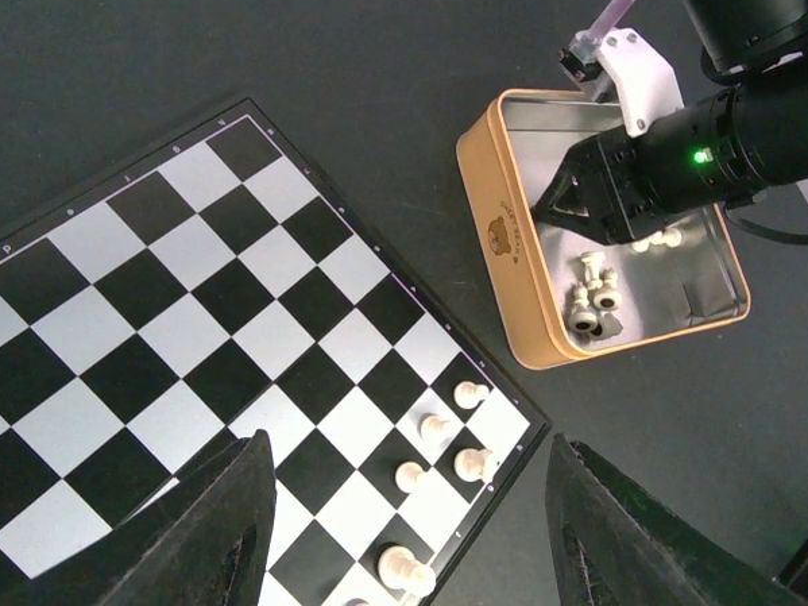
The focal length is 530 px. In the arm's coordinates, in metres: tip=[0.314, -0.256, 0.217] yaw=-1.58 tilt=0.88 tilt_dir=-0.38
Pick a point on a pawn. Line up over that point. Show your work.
Pawn: pixel (399, 571)
Going straight down, the gripper lands at: (259, 476)
Error right in the image: about 0.070 m
Error up in the image: about -0.043 m
Image right, in the arm's axes = (cos(yaw), sin(yaw)) = (cos(-1.58), sin(-1.58)) = (-0.009, -1.000)
Image up, in the arm's axes = (-sin(yaw), cos(yaw)) = (1.000, -0.009)
Move = error right * image right + error up * image up = 0.070 * (-0.009, -1.000) + (-0.043) * (1.000, -0.009) = (-0.044, -0.070) m
New position = tip + move = (0.314, -0.256) + (-0.044, -0.070) = (0.270, -0.326) m
Length of the move = sqrt((-0.044)^2 + (-0.070)^2) = 0.083 m
Lined up already (within 0.02 m)? 0.083 >= 0.02, so no
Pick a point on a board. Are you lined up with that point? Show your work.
Board: pixel (205, 301)
Going straight down, the gripper lands at: (259, 476)
Error right in the image: about -0.038 m
Error up in the image: about 0.085 m
Image right, in the arm's axes = (cos(yaw), sin(yaw)) = (cos(-1.58), sin(-1.58)) = (-0.009, -1.000)
Image up, in the arm's axes = (-sin(yaw), cos(yaw)) = (1.000, -0.009)
Move = error right * image right + error up * image up = -0.038 * (-0.009, -1.000) + 0.085 * (1.000, -0.009) = (0.085, 0.037) m
New position = tip + move = (0.314, -0.256) + (0.085, 0.037) = (0.399, -0.219) m
Length of the move = sqrt(0.085^2 + 0.037^2) = 0.093 m
Lined up (within 0.02 m)? 0.093 >= 0.02, so no
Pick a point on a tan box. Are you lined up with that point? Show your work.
Tan box: pixel (684, 289)
Going straight down, the gripper lands at: (259, 476)
Error right in the image: about 0.323 m
Error up in the image: about 0.148 m
Image right, in the arm's axes = (cos(yaw), sin(yaw)) = (cos(-1.58), sin(-1.58)) = (-0.009, -1.000)
Image up, in the arm's axes = (-sin(yaw), cos(yaw)) = (1.000, -0.009)
Move = error right * image right + error up * image up = 0.323 * (-0.009, -1.000) + 0.148 * (1.000, -0.009) = (0.145, -0.324) m
New position = tip + move = (0.314, -0.256) + (0.145, -0.324) = (0.459, -0.580) m
Length of the move = sqrt(0.145^2 + (-0.324)^2) = 0.355 m
Lined up (within 0.02 m)? 0.355 >= 0.02, so no
